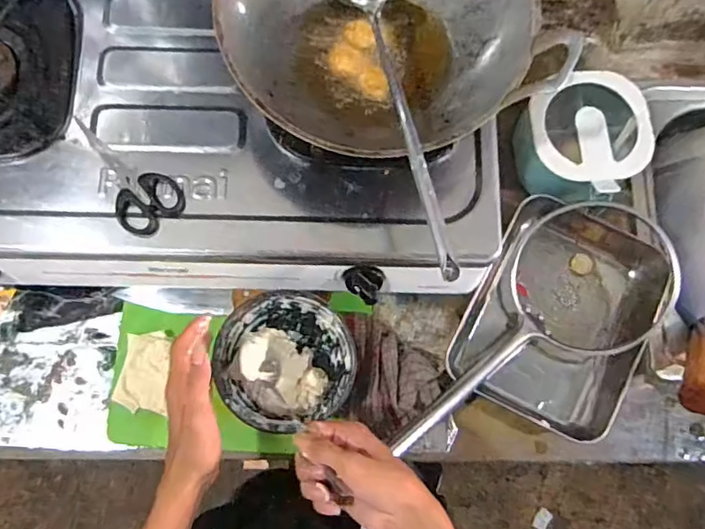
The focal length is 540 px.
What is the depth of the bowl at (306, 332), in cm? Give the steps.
Edge pixels: (211, 362), (357, 362)
True span ~ 16.0 cm
Span in the image = 357 - 211 = 146 px
Distance from the camera = focal length * true span / span in the image = 540 * 16.0 / 146 = 59.2 cm
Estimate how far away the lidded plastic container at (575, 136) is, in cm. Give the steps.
Edge pixels: (512, 137), (656, 137)
True span ~ 17.2 cm
Span in the image = 656 - 512 = 144 px
Distance from the camera = focal length * true span / span in the image = 540 * 17.2 / 144 = 64.5 cm
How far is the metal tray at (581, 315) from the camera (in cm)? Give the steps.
Edge pixels: (622, 205), (515, 413)
True span ~ 27.2 cm
Span in the image = sqrt((622 - 515)**2 + (413 - 205)**2) = 234 px
Distance from the camera = focal length * true span / span in the image = 540 * 27.2 / 234 = 62.8 cm
